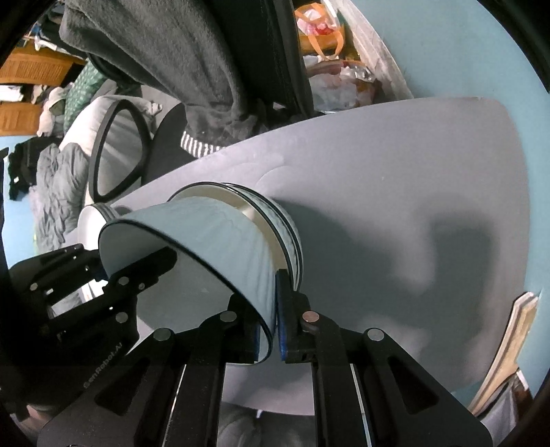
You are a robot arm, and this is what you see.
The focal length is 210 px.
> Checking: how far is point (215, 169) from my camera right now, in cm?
21.2 centimeters
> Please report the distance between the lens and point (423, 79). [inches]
10.6 inches
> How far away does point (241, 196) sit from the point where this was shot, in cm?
13.6 centimeters
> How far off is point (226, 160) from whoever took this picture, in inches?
8.1 inches
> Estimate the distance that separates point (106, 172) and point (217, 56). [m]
0.870 meters
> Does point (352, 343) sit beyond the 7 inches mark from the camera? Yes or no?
no
